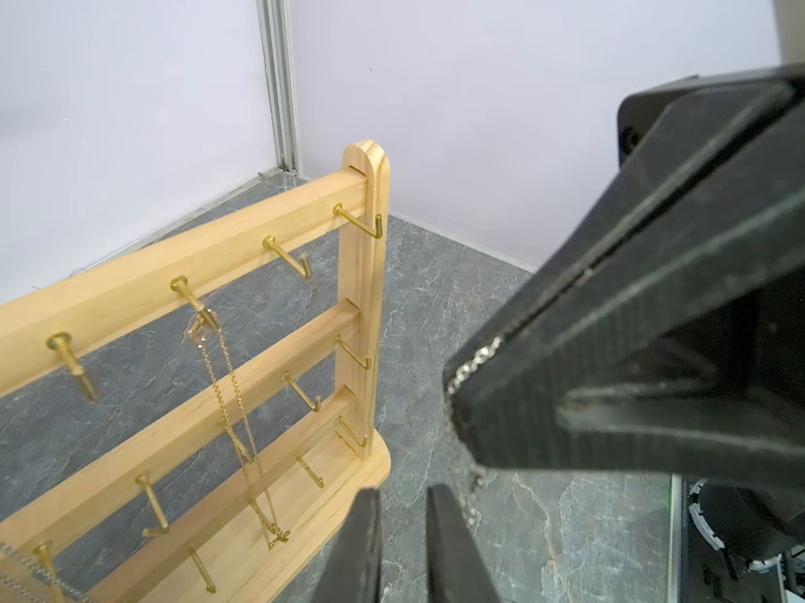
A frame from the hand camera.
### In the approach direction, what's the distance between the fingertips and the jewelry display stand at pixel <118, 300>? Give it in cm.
Approx. 6.6 cm

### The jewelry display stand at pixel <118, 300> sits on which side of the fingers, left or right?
Left

